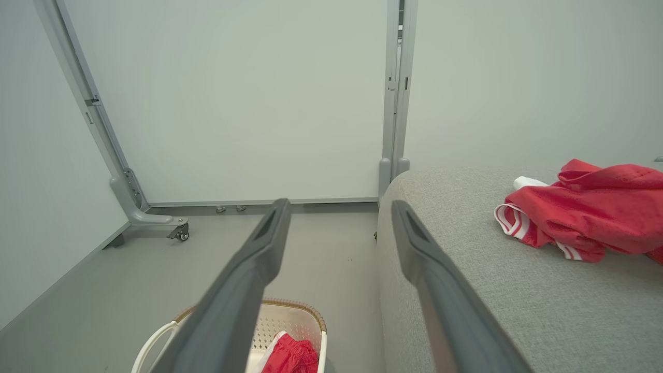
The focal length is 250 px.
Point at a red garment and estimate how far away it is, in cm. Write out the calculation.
Location: (590, 214)
Edge pixels: (579, 160), (579, 259)
Size in pixels = 259 - 160 = 99 px
Physical size ~ 11.1 cm
Distance = focal length * physical size / size in pixels = 250 * 11.1 / 99 = 28.0 cm
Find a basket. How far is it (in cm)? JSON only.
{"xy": [291, 316], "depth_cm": 50.0}
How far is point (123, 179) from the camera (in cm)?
85.4
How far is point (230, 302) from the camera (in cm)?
6.5
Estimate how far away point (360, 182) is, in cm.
94.6
